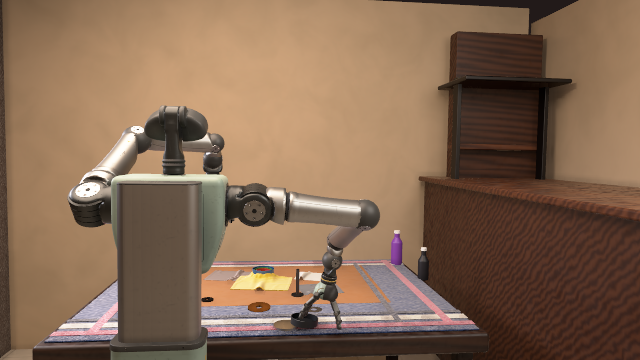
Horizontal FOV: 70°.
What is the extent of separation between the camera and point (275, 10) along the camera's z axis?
10.774 ft

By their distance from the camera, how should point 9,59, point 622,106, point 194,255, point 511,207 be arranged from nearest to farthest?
point 194,255
point 511,207
point 622,106
point 9,59

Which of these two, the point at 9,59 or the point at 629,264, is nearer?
the point at 629,264

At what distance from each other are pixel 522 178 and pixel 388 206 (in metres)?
0.99

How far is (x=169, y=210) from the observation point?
1.13 metres

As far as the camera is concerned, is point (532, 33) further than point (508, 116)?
Yes

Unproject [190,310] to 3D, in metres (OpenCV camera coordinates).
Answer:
(-0.328, 0.330, 1.152)

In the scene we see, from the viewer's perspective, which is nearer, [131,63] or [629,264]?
[629,264]

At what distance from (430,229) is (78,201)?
257.6cm

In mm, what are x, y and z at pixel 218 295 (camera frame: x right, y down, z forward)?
(-487, 554, 2182)

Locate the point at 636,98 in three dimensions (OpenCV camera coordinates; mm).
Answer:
(1755, -452, 2524)

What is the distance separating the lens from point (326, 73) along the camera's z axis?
3.35m

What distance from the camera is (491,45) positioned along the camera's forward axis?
10.721 ft

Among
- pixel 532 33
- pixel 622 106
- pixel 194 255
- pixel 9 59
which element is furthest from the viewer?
pixel 532 33

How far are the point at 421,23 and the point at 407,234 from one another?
5.228ft

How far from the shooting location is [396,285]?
7.868ft

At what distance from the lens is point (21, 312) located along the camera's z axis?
3216mm

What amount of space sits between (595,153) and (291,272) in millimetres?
2019

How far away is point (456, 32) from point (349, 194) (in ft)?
4.58

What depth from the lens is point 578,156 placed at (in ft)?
9.82

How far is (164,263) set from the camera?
1.14 metres

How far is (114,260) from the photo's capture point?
128.51 inches

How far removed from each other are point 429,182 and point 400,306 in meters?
1.37
